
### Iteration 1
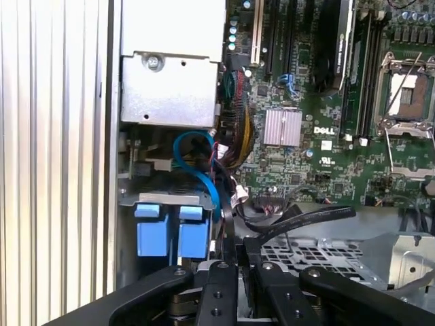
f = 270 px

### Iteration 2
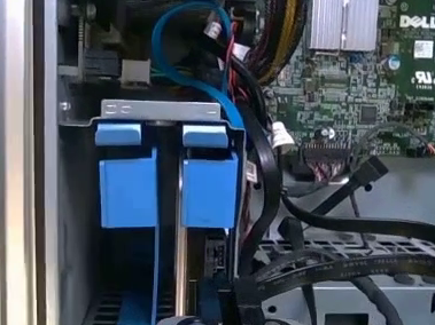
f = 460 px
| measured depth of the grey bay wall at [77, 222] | 20.0 cm. |
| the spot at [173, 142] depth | 18.0 cm. |
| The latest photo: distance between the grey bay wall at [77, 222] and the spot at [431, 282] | 19.4 cm. |
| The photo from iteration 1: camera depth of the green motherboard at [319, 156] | 33.7 cm. |
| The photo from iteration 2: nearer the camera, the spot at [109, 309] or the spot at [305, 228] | The spot at [109, 309]. |
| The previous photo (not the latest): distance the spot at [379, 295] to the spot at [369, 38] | 31.9 cm. |
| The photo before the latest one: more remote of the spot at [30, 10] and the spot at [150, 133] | The spot at [30, 10]. |
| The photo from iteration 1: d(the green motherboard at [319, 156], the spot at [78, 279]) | 35.8 cm. |
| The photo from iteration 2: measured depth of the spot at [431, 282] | 25.7 cm. |
